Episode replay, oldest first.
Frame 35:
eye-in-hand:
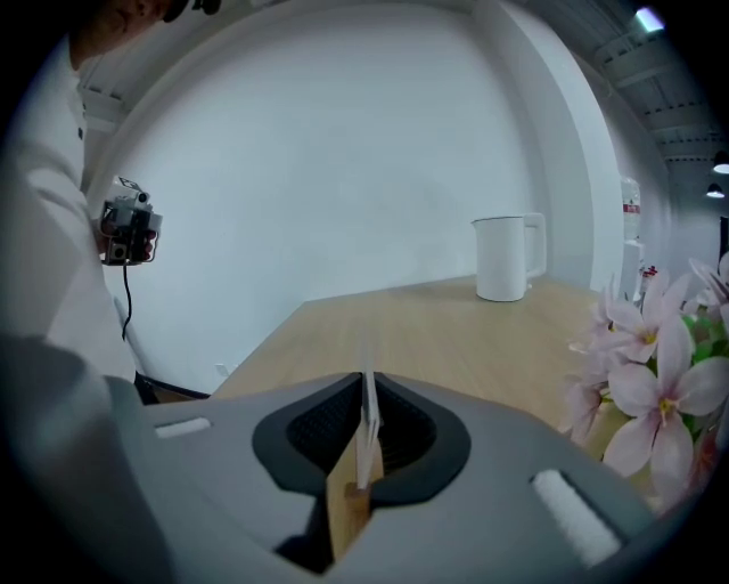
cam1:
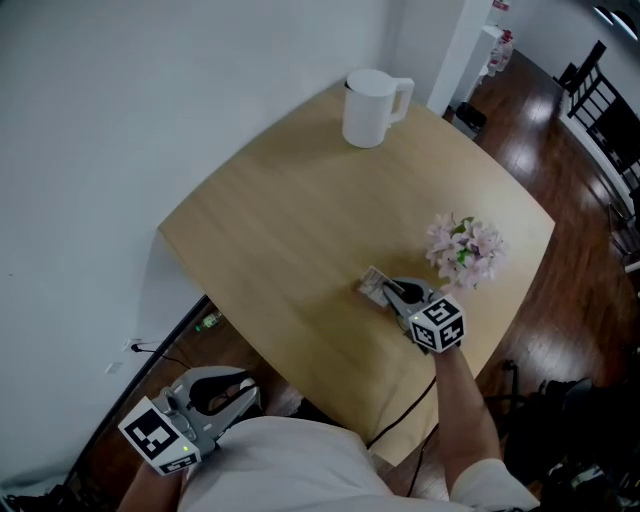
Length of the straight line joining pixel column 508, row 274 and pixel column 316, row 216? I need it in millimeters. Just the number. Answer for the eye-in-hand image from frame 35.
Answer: 662
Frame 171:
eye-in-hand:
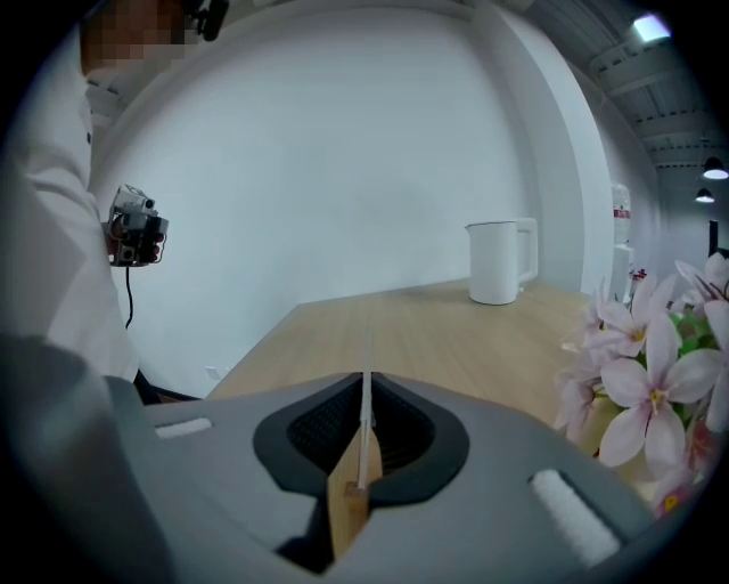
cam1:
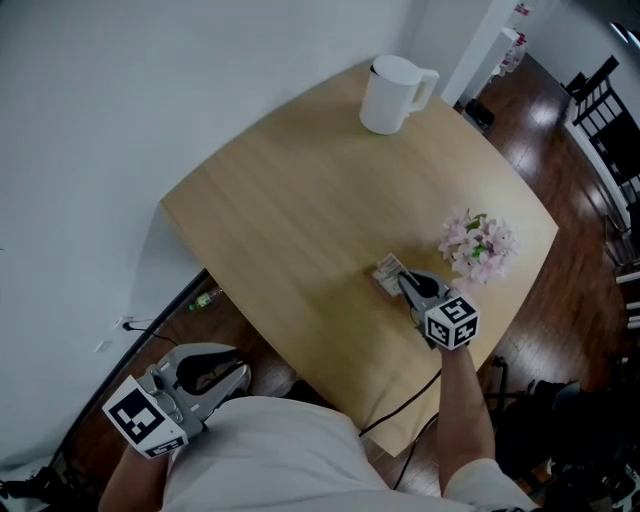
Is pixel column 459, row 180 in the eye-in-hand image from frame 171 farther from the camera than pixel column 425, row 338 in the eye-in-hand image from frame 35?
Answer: yes
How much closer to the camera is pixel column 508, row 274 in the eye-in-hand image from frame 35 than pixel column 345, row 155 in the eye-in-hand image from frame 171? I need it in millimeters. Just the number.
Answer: 215
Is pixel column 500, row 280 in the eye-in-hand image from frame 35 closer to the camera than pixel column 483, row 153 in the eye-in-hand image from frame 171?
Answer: yes
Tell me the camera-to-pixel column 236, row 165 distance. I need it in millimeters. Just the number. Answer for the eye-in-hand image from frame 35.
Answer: 567
